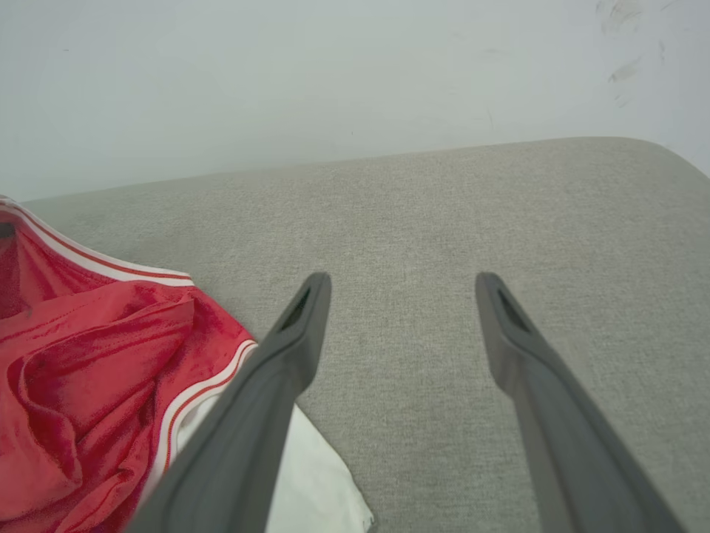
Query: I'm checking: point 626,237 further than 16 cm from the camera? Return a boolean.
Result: True
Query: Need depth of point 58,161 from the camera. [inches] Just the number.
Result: 28.6
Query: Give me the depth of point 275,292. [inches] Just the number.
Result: 11.3
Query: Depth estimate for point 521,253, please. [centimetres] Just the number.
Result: 27.2
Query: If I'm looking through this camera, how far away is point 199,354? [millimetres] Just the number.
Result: 252
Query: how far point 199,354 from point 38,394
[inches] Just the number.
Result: 3.2
